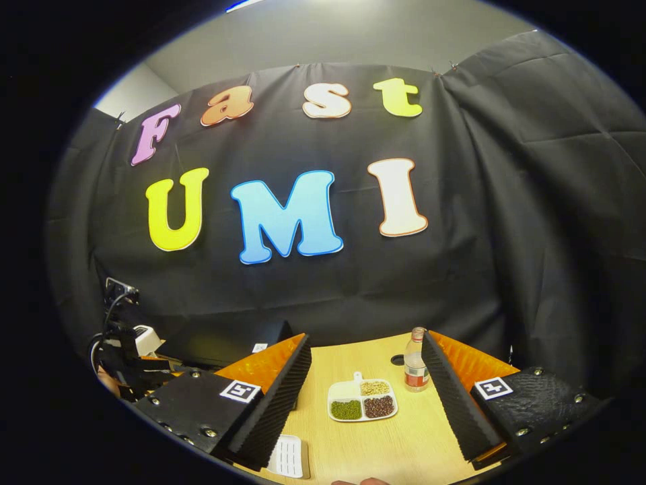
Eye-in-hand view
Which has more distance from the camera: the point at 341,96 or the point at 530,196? the point at 341,96
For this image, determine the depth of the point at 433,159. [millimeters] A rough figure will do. 644 mm
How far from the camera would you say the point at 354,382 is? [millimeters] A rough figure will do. 409 mm
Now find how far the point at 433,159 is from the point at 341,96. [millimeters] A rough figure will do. 457 mm
